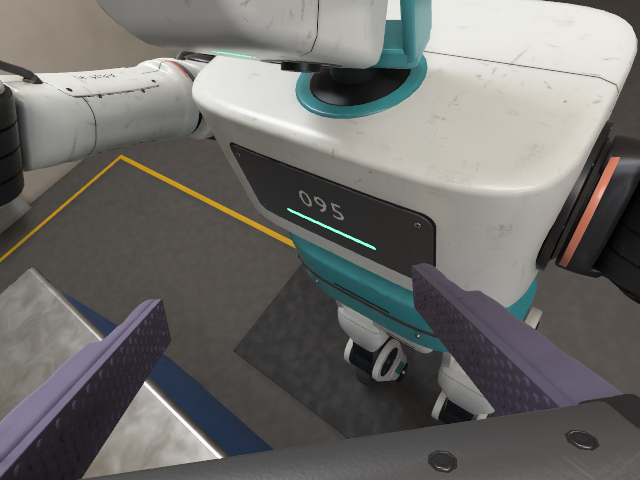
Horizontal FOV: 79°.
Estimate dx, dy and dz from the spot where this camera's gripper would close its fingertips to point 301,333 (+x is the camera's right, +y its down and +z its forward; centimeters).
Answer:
(-6.1, 35.3, 140.8)

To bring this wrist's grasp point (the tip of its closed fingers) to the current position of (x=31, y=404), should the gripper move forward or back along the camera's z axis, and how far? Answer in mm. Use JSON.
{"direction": "back", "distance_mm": 89}

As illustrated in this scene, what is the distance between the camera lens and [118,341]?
0.506ft

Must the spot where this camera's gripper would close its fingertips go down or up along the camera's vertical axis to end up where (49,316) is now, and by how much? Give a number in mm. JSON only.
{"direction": "down", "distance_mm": 135}

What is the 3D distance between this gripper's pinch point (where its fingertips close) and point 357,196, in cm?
11.1

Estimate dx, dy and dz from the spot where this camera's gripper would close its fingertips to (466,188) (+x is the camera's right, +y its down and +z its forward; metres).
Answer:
(0.099, -0.062, 0.018)

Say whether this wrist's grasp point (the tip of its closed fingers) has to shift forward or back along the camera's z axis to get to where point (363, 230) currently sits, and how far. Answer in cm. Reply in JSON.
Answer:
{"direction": "forward", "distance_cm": 11.5}

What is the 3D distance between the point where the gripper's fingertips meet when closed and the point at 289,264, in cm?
164.5

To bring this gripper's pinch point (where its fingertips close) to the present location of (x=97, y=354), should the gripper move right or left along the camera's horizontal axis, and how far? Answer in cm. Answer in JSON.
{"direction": "left", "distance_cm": 6.6}

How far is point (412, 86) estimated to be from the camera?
27.7 cm

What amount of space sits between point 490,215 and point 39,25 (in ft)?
9.787

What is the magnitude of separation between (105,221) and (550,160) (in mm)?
2540

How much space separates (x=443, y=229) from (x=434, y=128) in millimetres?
66

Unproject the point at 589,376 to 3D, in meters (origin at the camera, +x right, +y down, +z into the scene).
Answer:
(0.068, 0.034, 0.099)

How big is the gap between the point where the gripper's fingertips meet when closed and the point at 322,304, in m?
1.483

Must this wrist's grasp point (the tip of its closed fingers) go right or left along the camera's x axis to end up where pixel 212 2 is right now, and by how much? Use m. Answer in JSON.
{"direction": "left", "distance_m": 0.020}

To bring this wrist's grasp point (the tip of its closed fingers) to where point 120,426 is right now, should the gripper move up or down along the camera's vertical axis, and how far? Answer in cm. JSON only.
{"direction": "down", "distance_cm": 29.0}

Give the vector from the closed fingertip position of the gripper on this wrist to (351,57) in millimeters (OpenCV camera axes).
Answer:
(32, -130, 3)

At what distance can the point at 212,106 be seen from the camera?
331 millimetres

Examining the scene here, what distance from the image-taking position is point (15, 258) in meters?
2.325
